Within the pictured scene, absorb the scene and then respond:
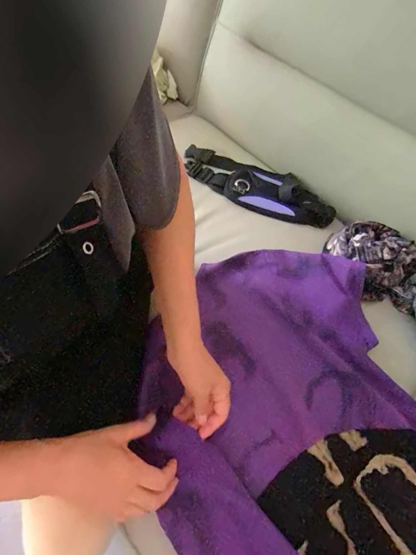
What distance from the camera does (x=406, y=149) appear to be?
1.809ft

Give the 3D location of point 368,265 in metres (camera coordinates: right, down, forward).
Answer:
(0.289, -0.021, 0.515)

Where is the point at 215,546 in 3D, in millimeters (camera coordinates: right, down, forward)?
(9, 333, 353)

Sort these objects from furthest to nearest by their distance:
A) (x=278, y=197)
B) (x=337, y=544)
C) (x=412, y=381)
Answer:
(x=278, y=197), (x=412, y=381), (x=337, y=544)

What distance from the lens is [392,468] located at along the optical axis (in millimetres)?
407

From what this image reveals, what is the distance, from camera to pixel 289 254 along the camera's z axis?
56.6 cm

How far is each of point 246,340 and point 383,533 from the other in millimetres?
308

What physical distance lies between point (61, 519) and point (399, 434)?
47.4 cm

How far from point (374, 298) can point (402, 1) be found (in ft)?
1.42

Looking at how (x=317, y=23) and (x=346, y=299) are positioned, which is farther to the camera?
(x=317, y=23)

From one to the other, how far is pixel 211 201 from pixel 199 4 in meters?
0.53

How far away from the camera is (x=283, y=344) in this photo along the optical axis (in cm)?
49.5

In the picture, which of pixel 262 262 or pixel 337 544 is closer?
pixel 337 544

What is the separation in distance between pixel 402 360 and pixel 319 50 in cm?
75.6

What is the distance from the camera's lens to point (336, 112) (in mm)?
613

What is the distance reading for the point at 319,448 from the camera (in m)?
0.41

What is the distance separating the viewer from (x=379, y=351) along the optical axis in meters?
0.50

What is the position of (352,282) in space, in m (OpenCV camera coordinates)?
(0.258, 0.009, 0.508)

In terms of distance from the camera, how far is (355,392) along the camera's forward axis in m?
0.44

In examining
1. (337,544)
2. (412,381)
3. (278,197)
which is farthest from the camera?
(278,197)

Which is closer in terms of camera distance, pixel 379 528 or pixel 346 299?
pixel 379 528

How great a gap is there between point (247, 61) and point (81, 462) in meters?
0.92

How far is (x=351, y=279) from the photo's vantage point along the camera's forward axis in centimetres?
51.0
